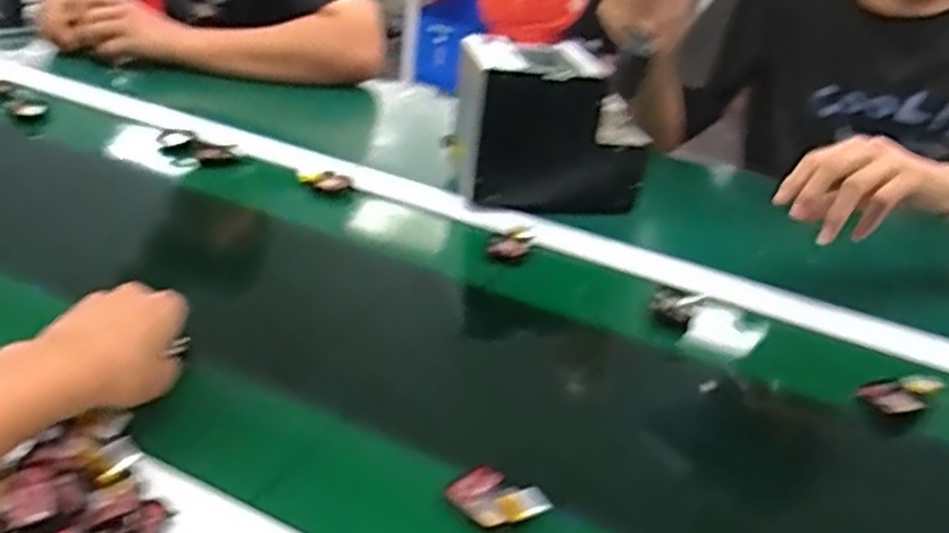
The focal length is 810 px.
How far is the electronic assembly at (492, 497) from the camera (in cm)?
47.5
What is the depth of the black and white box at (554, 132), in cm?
83.6
